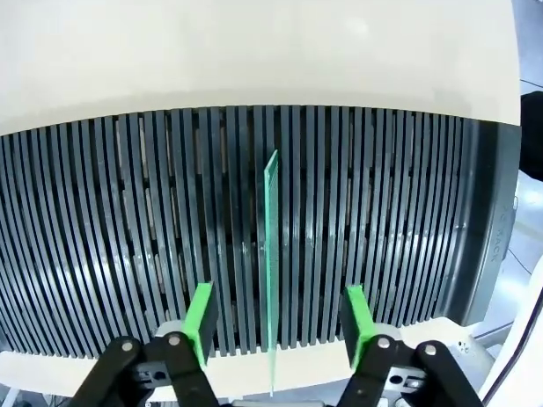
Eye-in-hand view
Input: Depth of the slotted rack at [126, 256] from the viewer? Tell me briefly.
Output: The range from the camera to the slotted rack at [126, 256] is 18.9 cm.
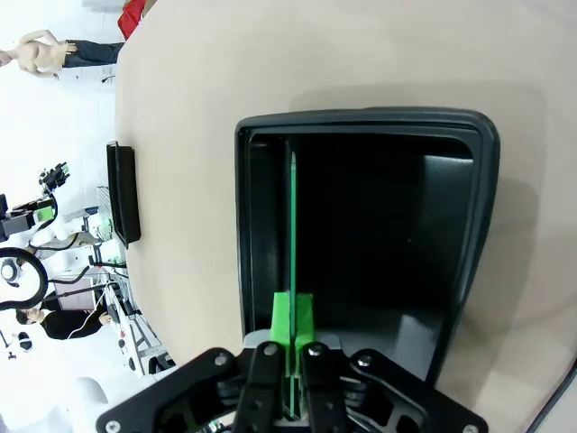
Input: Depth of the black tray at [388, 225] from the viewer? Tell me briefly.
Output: The range from the camera to the black tray at [388, 225] is 14.6 cm.
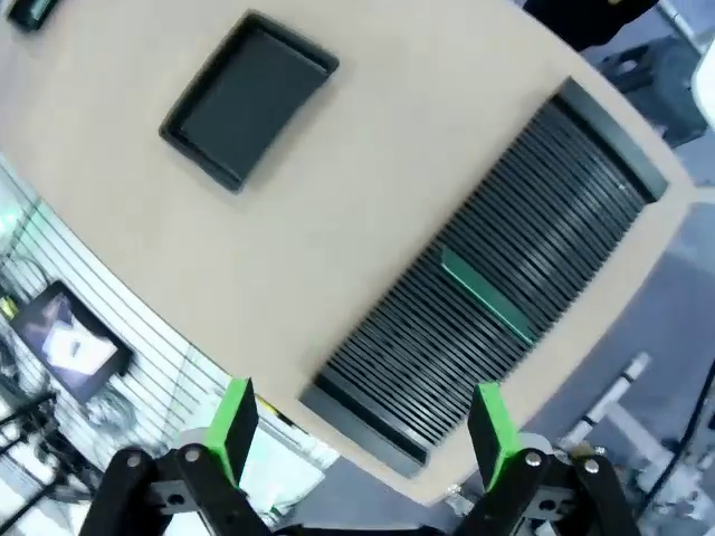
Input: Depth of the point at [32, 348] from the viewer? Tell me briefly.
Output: The range from the camera to the point at [32, 348] is 54.2 cm.
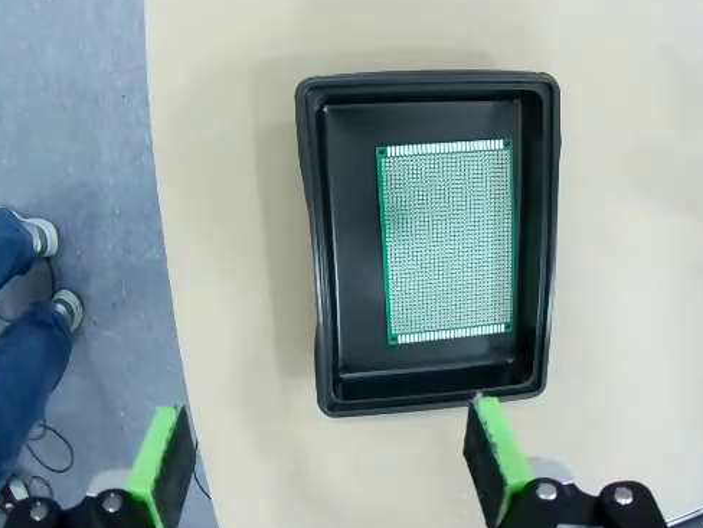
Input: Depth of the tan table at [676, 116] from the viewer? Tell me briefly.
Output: The range from the camera to the tan table at [676, 116] is 29.0 cm.
